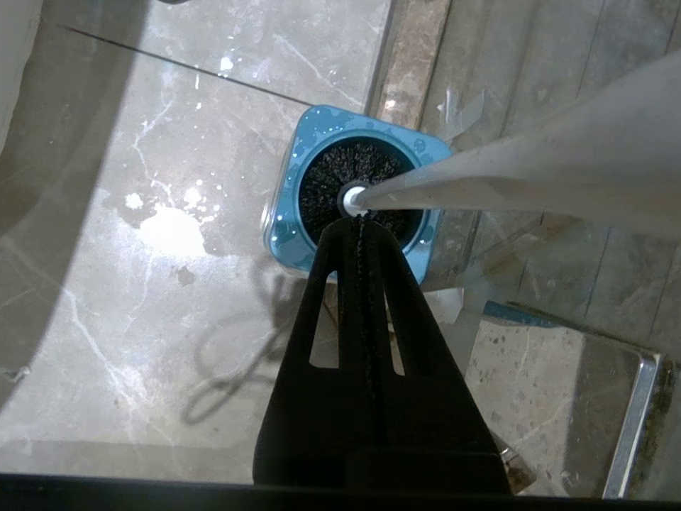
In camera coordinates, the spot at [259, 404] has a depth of 47 cm.
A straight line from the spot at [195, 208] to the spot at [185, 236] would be 3 cm long.
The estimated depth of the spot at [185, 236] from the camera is 43 cm.
